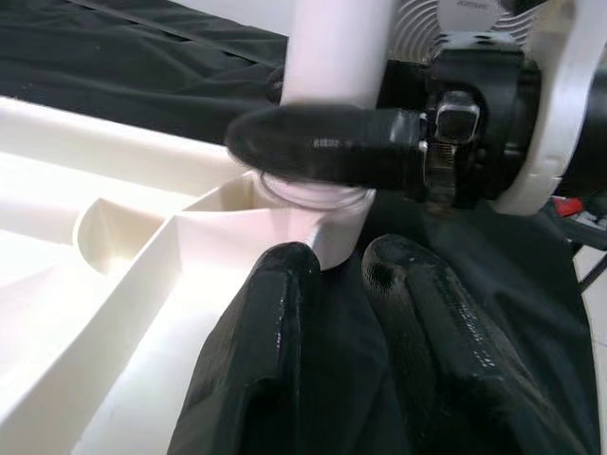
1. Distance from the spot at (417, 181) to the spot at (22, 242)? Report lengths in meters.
Just about 0.173m.
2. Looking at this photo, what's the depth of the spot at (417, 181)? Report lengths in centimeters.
Its depth is about 11.3cm.
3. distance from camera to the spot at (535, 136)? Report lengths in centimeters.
That's 10.3cm.
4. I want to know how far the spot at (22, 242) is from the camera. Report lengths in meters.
That's 0.174m.
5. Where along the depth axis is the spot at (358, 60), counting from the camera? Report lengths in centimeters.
Roughly 12.4cm from the viewpoint.
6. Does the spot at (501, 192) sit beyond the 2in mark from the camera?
Yes.
